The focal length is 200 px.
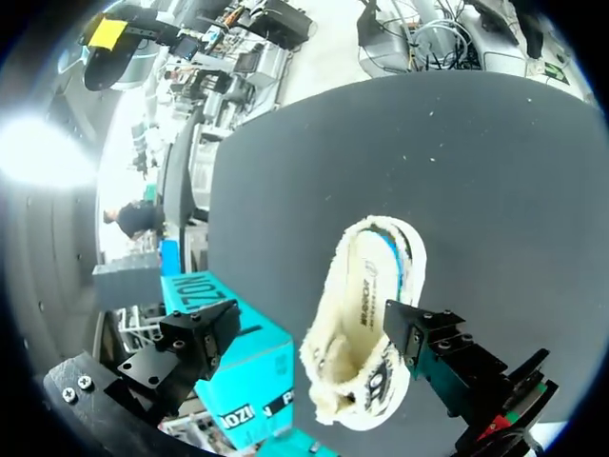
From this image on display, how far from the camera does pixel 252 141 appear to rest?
1.232 ft

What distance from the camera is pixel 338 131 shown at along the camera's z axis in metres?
0.232

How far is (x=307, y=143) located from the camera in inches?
10.55

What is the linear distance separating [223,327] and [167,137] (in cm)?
483.4

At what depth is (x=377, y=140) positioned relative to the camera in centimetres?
19.7

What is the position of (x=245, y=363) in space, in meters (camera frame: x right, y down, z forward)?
(-0.090, 0.178, 0.227)

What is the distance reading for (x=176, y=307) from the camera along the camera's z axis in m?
0.316

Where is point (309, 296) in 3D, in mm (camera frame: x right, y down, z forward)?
(-1, 87, 271)

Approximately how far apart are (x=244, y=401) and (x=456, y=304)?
32.1 cm

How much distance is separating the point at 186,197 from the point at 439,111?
118.4 cm

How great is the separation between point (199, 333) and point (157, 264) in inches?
70.57

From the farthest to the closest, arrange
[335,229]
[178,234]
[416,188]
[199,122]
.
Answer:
[178,234] → [199,122] → [335,229] → [416,188]

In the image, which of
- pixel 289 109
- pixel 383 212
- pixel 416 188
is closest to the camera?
pixel 416 188

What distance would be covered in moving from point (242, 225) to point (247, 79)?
1796 millimetres

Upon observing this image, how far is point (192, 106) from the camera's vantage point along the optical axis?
2.794 meters

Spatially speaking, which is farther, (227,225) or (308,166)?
(227,225)

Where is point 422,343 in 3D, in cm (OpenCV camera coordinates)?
(4.5, 4.3, 6.2)

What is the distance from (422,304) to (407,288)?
5.7 cm

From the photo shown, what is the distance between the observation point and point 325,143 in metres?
0.246

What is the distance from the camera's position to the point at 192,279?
1.537ft

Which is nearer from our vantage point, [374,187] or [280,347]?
[374,187]

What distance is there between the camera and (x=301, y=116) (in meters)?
0.278

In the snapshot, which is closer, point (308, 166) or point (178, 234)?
point (308, 166)
